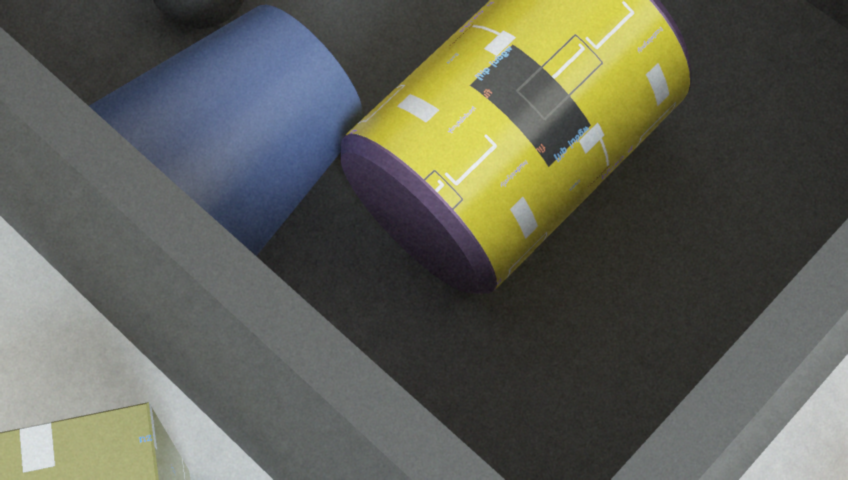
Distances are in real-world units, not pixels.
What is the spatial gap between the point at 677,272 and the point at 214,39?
0.19m

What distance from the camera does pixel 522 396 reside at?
0.48 m

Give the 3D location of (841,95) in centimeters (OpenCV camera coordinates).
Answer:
(16.3, -5.7, 53.2)

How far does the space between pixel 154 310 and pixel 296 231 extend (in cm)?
11.8

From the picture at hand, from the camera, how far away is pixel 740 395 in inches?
11.91

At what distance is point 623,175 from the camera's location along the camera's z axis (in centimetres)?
51.7

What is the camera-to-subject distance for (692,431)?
0.30m

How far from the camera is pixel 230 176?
0.44 metres

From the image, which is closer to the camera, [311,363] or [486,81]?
[311,363]

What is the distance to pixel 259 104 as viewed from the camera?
1.480 ft

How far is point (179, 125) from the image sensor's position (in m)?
0.44

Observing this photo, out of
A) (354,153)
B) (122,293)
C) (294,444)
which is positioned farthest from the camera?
(354,153)

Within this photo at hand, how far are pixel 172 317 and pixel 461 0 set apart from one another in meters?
0.23

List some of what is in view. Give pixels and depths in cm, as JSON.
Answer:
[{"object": "can", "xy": [513, 129], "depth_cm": 44.2}]

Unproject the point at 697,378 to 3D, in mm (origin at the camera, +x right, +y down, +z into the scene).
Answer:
(97, 49, 481)

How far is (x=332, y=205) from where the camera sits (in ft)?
1.69

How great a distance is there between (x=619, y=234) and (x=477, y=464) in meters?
0.23

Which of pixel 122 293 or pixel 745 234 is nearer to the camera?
pixel 122 293
